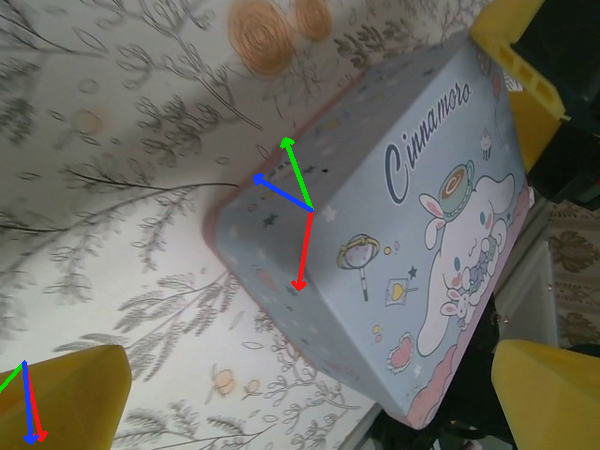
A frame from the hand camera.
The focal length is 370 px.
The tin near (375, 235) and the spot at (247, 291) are 8.3 cm apart.
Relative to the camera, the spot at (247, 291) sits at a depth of 18.9 cm.
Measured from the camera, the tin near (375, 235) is 13.6 cm away.
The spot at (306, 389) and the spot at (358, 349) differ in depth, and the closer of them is the spot at (358, 349).
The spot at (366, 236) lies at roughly 13.3 cm from the camera.
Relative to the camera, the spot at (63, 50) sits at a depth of 13.2 cm.
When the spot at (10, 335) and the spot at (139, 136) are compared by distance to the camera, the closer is the spot at (10, 335).
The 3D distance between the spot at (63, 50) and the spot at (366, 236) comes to 13.0 cm.
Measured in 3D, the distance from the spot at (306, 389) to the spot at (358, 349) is 10.4 cm.
